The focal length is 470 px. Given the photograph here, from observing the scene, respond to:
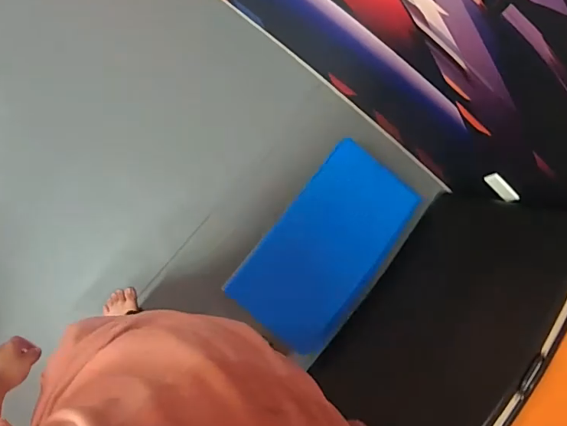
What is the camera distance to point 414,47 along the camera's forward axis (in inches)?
46.30

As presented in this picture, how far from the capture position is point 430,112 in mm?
1362

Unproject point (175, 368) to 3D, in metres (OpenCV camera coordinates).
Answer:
(-0.103, 0.160, 0.449)

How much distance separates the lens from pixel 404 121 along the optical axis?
149.7 cm

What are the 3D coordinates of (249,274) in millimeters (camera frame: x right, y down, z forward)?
(-97, 186, 1410)

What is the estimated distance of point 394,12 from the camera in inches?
43.25

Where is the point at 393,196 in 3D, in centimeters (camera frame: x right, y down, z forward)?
(38.5, -5.0, 161.5)

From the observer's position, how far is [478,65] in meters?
1.073

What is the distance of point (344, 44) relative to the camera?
4.429ft

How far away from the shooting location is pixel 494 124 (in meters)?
1.229

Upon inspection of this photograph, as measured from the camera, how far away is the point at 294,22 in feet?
4.782

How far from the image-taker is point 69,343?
2.067 feet

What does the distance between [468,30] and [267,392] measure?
0.925m
